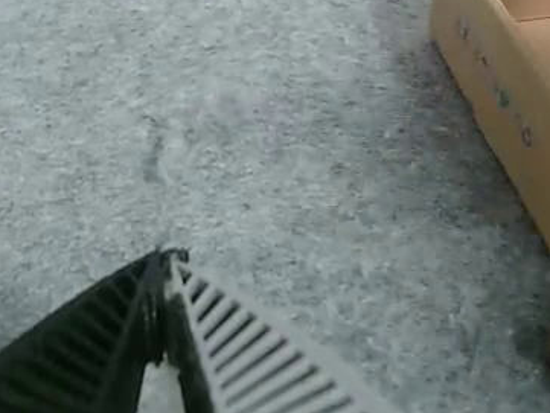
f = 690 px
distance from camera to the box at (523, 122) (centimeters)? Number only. 26.5
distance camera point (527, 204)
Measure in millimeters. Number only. 270
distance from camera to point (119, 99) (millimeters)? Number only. 326
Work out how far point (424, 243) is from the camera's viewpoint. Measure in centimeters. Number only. 26.5
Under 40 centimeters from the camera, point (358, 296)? Yes.
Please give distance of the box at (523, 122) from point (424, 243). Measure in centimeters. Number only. 5.8
